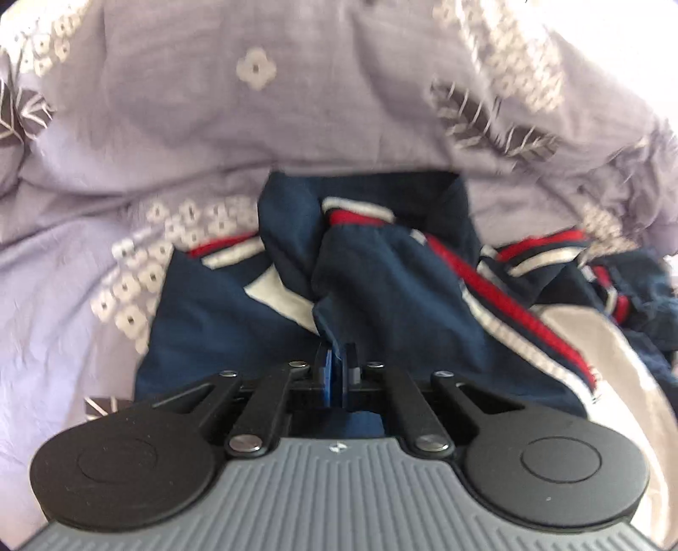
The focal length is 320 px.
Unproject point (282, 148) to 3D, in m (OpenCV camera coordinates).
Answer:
(-0.056, -0.117, 0.270)

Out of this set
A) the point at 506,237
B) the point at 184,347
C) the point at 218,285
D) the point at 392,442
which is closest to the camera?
the point at 392,442

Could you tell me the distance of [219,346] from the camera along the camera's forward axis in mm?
159

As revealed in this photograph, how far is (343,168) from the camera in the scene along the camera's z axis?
292 mm

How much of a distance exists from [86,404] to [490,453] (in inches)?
8.45

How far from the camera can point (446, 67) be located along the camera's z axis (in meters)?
0.230

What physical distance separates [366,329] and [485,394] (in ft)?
0.316

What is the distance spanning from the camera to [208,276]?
183mm

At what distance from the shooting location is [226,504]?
0.137 feet

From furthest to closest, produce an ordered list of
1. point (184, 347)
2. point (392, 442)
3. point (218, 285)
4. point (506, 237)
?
point (506, 237)
point (218, 285)
point (184, 347)
point (392, 442)

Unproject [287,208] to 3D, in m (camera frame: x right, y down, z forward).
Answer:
(-0.038, -0.046, 0.206)

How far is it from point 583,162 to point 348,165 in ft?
1.062

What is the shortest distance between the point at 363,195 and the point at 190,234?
149mm

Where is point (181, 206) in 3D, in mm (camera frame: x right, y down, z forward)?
(-154, -67, 267)

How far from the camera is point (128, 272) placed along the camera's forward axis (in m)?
0.207

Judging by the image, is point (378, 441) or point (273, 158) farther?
point (273, 158)

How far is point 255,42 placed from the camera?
19.5 centimetres

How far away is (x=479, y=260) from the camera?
23.9cm

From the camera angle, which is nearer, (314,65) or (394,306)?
(394,306)

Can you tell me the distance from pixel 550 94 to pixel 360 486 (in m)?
0.397

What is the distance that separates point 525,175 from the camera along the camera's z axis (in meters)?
0.337

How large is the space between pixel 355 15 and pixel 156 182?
0.232 metres

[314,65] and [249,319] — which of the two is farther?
[314,65]
